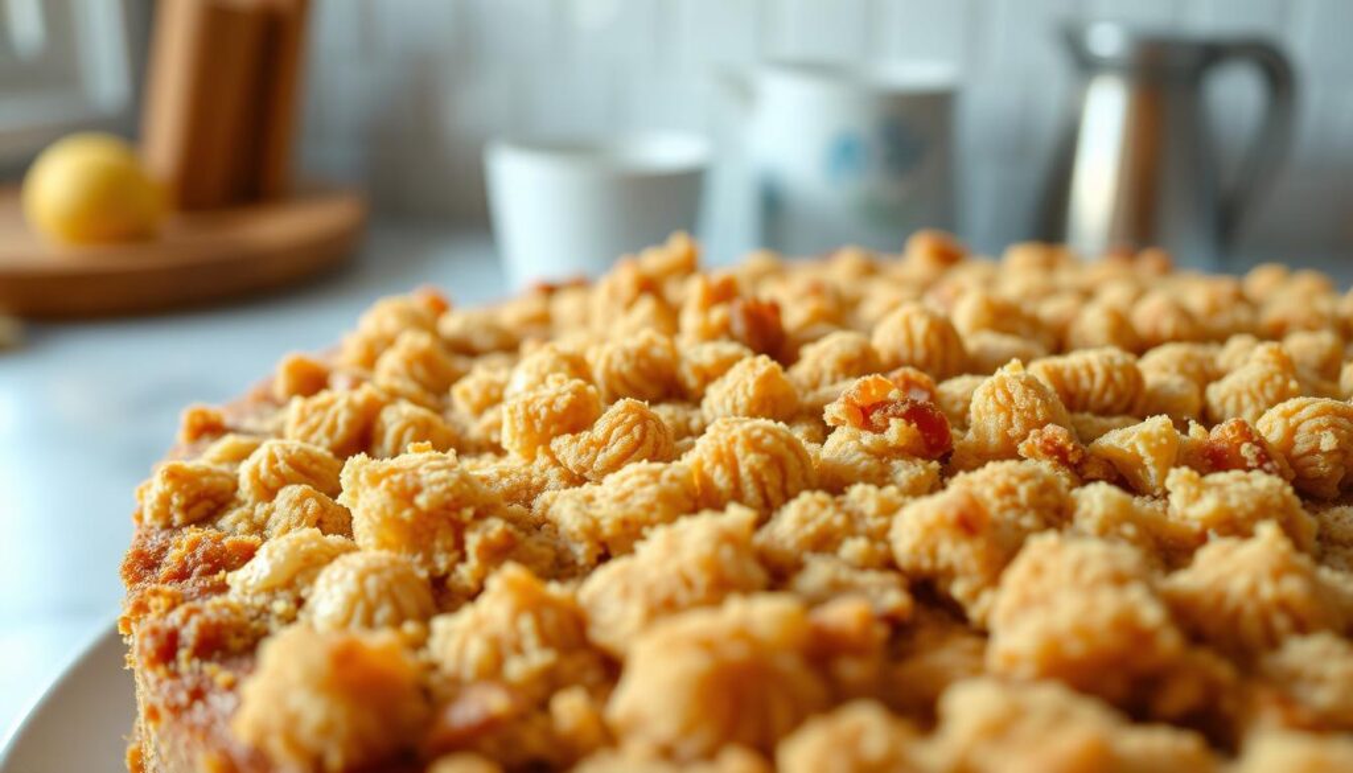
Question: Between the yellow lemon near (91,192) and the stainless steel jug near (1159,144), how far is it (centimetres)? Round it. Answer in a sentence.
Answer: The direct distance between the stainless steel jug near (1159,144) and the yellow lemon near (91,192) works out to 53 centimetres.

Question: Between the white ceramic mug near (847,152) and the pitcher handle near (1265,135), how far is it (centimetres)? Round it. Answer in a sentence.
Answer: The direct distance between the pitcher handle near (1265,135) and the white ceramic mug near (847,152) works out to 20 centimetres.

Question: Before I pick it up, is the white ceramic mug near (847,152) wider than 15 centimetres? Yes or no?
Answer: No

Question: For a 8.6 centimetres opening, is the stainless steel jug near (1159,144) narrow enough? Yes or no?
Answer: No

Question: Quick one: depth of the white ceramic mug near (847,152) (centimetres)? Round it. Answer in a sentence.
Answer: The camera is separated from the white ceramic mug near (847,152) by 103 centimetres.

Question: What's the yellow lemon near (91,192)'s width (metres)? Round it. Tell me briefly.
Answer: The yellow lemon near (91,192) is approximately 0.06 metres in width.

